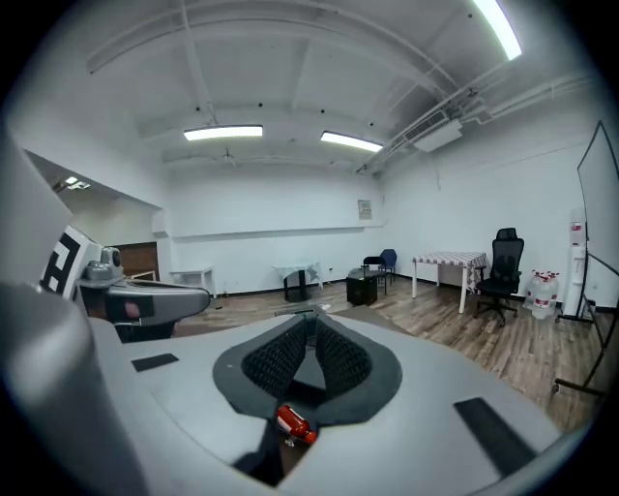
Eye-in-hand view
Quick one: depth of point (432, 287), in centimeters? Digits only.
271.5
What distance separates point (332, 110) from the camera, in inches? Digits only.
88.6
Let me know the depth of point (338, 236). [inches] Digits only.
159.0
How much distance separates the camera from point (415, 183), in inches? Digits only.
122.8
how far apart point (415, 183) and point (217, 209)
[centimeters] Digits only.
505.0
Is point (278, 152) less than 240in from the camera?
Yes
